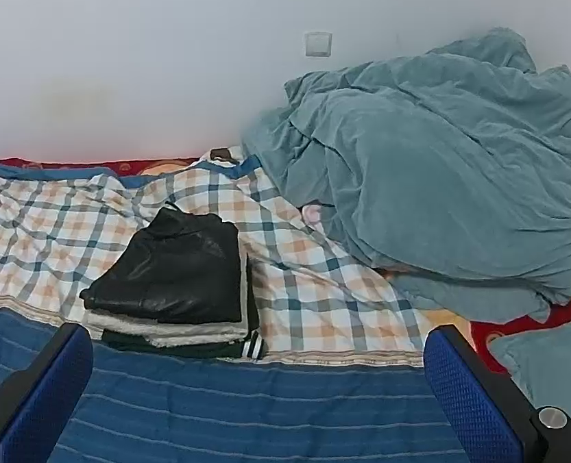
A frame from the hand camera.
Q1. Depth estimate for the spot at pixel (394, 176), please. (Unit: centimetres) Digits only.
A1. 101.2

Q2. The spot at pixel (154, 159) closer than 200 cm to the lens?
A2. Yes

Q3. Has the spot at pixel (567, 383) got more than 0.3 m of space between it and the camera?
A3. Yes

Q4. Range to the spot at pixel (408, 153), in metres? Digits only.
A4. 1.030

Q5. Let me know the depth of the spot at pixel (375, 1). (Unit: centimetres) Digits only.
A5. 117.4

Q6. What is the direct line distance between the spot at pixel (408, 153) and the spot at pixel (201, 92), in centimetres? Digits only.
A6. 70.1

